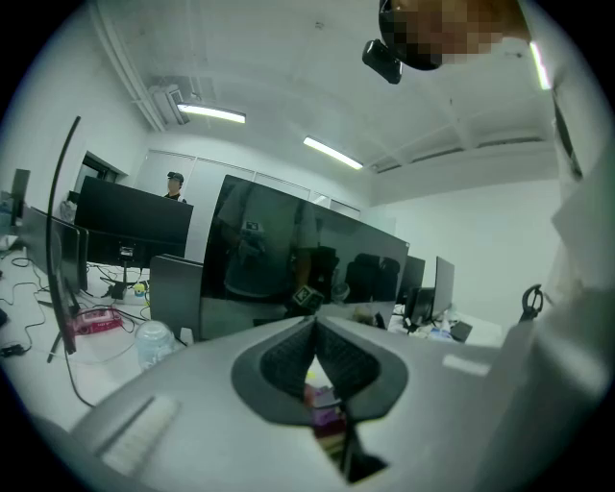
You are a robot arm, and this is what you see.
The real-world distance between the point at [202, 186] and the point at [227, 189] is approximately 2.90 meters.
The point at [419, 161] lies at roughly 2.66 meters from the camera.
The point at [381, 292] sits 0.45 meters from the camera.
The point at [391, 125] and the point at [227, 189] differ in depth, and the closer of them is the point at [227, 189].
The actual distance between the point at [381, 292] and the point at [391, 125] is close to 3.13 meters.
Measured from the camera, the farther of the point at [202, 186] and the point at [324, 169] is the point at [324, 169].
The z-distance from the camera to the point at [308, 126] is 2.50 meters.
